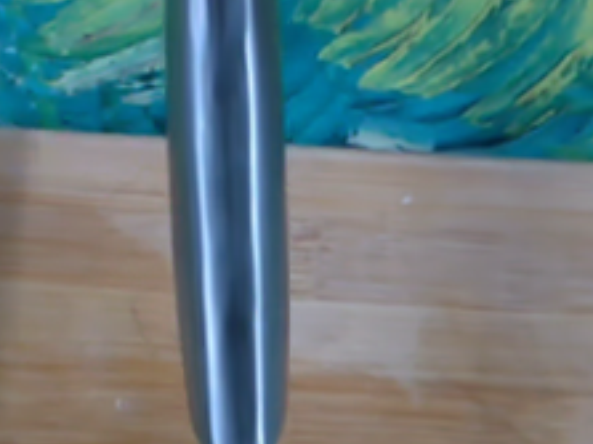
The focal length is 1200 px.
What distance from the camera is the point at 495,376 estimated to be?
12.32 inches

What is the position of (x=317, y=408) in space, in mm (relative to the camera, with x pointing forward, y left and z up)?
(307, -6, -48)

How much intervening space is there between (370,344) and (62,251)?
0.083m

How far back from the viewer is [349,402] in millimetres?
308

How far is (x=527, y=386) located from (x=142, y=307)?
103 millimetres

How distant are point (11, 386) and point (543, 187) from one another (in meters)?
0.146

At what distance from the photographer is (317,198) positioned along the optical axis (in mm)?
310

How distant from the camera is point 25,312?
29.9 cm

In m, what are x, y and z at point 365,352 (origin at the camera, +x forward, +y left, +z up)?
(0.309, -0.018, -0.034)

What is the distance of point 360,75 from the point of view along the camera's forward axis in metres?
0.326

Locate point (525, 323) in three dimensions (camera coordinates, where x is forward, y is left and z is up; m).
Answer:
(0.314, -0.060, -0.026)

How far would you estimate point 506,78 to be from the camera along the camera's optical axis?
0.331 metres

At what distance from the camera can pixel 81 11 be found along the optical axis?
1.039 feet

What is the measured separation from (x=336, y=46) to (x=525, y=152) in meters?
0.059

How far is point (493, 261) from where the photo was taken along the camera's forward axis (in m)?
0.314

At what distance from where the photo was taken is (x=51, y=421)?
298mm
